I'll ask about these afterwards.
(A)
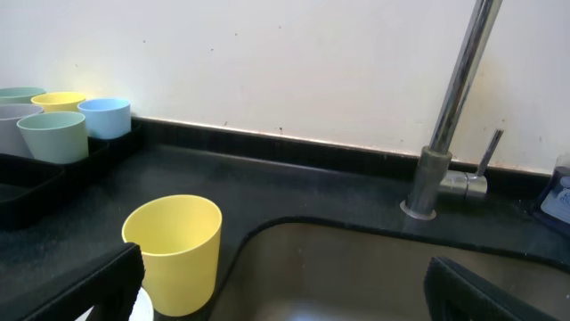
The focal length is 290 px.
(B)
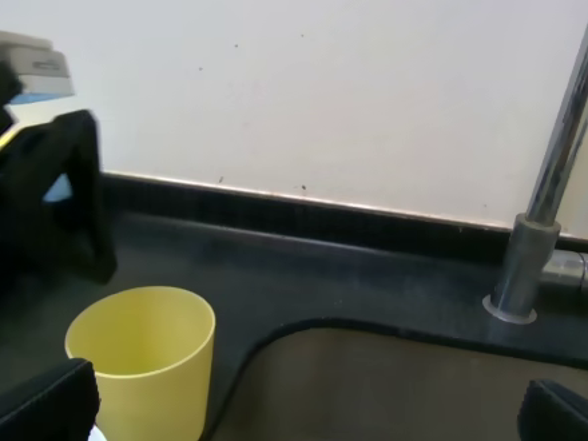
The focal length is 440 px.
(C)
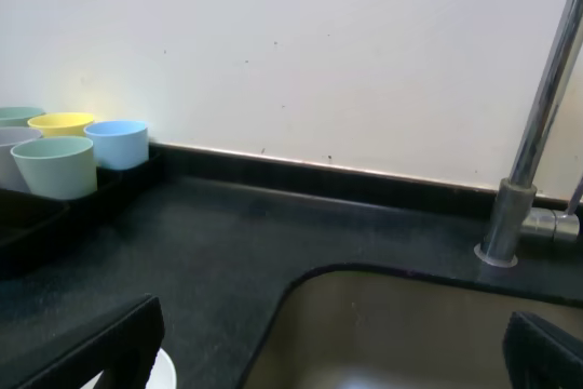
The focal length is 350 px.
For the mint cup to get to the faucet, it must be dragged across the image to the right.
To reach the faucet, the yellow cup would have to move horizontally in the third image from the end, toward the right.
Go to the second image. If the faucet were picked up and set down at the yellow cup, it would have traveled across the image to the left.
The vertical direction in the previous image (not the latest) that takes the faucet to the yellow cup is down.
